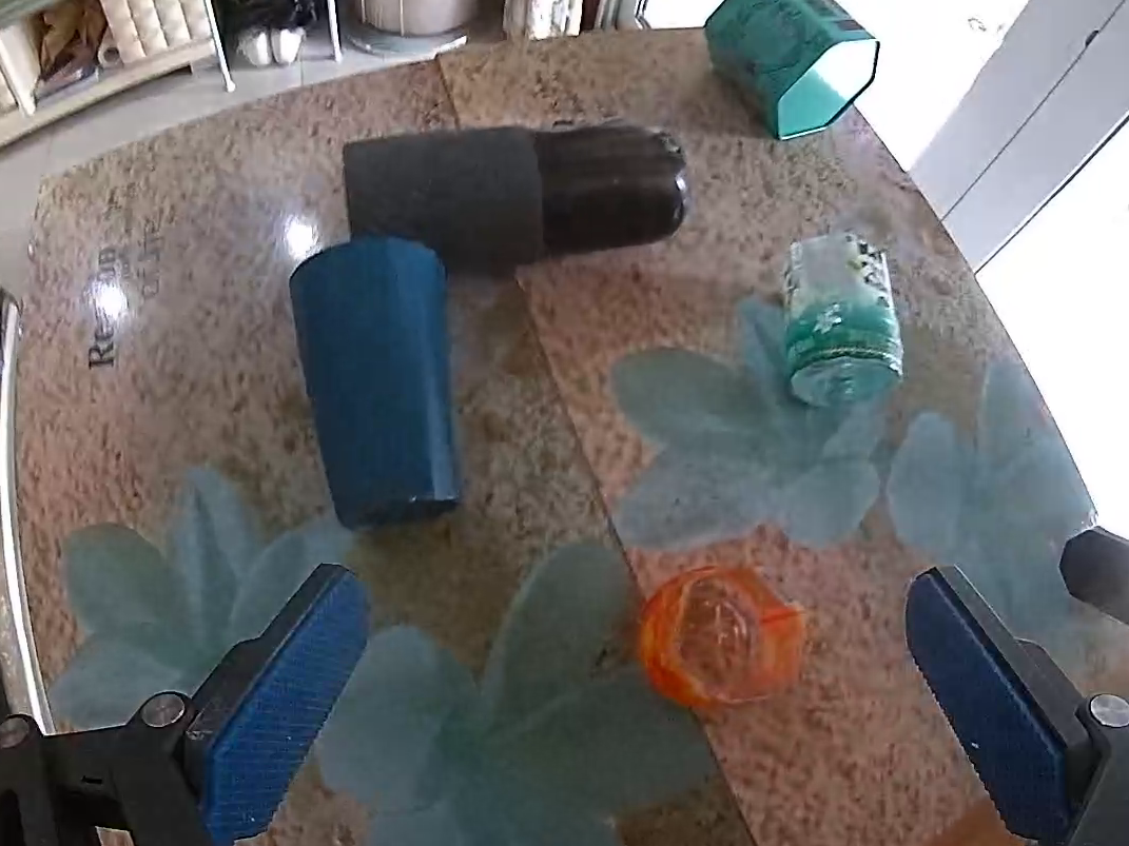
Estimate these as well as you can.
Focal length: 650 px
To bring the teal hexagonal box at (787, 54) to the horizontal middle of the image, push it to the left.
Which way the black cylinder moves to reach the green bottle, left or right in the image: right.
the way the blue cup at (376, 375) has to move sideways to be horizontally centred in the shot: right.
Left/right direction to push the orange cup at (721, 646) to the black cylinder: left.
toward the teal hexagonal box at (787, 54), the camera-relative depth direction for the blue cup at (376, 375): farther
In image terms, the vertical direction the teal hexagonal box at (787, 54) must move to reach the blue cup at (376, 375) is down.
